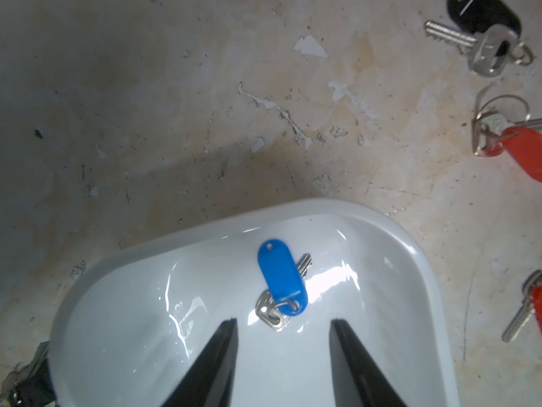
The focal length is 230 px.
Question: How do I get the silver key at (267, 312) to the location of the blue tag at (283, 278)? Answer in camera directions: left/right, up/down, forward/back. (in cm)
Answer: 1.1 cm right, then 2.4 cm up, then 0.7 cm back.

Question: Tell me: right or left, which way does the red tag at (528, 146) have to move to be centred across the width of the photo?
Answer: Left.

Question: To get the red tag at (528, 146) to the silver key, which way does it have to go in the frame: down or up?
Answer: Down.

